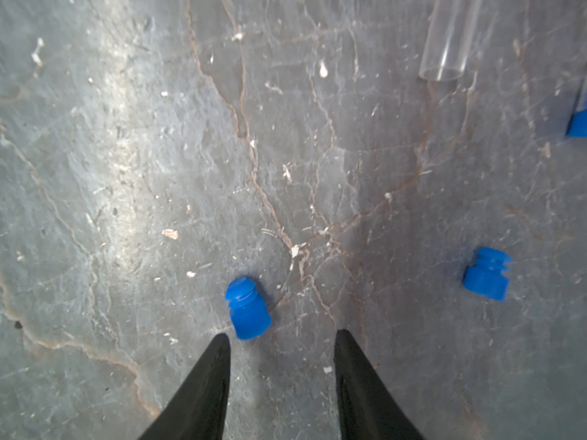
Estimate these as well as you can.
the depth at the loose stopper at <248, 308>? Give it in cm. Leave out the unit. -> 10.8
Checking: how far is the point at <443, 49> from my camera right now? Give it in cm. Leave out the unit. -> 10.3
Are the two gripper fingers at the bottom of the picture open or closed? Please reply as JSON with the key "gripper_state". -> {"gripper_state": "open"}
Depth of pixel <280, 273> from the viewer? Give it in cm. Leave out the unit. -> 11.4
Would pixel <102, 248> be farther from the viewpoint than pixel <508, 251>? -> nope
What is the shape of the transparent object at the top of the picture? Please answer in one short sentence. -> It is cylindrical.
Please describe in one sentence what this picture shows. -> The picture shows a grey, stone-patterned surface with small blue stoppers and transparent tubes on it, and two dark gripper fingers at the bottom edge.
